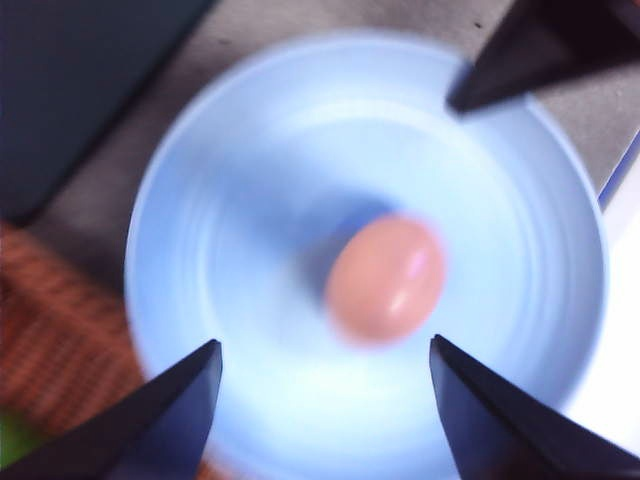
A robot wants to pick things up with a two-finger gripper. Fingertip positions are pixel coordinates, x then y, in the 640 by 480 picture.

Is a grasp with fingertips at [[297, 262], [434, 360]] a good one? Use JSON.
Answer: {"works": true}

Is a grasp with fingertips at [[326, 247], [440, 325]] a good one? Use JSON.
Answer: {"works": true}

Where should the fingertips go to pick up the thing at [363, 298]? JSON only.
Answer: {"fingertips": [[329, 237], [438, 334]]}

